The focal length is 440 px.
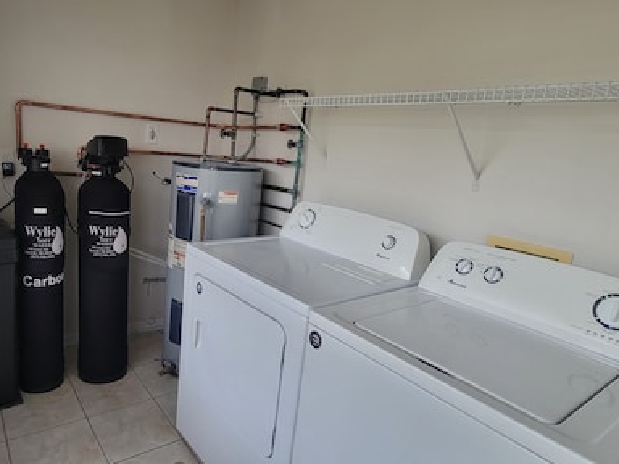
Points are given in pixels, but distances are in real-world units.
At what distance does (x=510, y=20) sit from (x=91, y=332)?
2300 millimetres

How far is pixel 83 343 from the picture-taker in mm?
2189

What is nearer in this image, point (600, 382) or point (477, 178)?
point (600, 382)

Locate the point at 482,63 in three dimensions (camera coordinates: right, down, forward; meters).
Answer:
(0.62, -0.62, 1.74)

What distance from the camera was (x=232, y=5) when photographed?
2777 millimetres

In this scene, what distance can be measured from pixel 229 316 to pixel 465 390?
86cm

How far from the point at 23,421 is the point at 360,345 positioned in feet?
5.71

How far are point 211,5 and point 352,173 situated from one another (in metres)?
1.48

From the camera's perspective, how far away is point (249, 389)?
1.53m

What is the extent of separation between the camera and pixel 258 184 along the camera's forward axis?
2417 mm

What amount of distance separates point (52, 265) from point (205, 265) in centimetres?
88

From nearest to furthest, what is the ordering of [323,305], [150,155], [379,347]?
[379,347], [323,305], [150,155]

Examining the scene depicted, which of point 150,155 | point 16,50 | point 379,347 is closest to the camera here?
point 379,347

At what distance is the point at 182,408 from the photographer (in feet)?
6.28

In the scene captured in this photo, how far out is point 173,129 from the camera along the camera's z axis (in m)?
2.68

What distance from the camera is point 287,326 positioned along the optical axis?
1369 millimetres

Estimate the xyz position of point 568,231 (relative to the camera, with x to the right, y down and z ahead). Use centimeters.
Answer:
(82, 0, 158)

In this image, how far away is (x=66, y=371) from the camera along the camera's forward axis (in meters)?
2.29

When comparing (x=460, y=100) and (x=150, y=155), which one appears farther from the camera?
(x=150, y=155)

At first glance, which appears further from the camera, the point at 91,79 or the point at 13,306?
the point at 91,79

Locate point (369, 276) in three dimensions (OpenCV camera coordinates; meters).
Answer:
(0.22, 0.17, 1.73)

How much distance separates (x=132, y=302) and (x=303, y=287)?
5.85ft

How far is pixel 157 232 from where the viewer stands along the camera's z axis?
276cm
